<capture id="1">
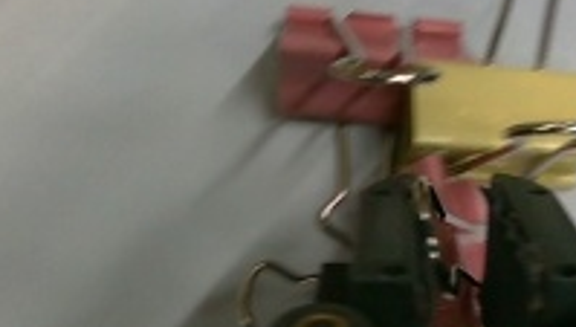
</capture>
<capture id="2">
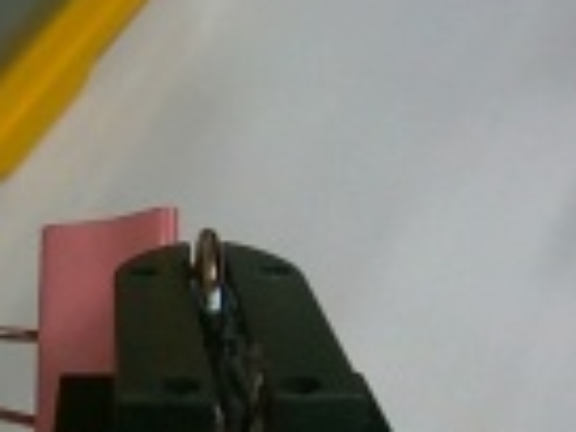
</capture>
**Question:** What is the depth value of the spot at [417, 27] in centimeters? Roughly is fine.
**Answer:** 39 cm

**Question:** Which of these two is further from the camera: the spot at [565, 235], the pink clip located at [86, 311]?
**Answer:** the spot at [565, 235]

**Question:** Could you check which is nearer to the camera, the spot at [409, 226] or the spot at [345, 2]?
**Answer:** the spot at [409, 226]

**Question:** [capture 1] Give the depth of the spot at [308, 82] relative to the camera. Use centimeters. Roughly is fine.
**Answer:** 14 cm

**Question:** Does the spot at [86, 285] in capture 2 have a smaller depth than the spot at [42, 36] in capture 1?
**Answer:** yes

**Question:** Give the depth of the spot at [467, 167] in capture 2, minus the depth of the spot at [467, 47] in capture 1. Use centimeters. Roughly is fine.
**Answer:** 20 cm

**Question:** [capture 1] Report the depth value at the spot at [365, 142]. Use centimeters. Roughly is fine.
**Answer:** 14 cm

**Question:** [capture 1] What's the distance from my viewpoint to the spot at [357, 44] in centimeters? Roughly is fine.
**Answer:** 13 cm

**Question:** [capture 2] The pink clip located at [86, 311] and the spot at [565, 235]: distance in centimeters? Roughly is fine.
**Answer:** 25 cm

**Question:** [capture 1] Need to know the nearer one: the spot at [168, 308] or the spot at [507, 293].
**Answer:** the spot at [507, 293]

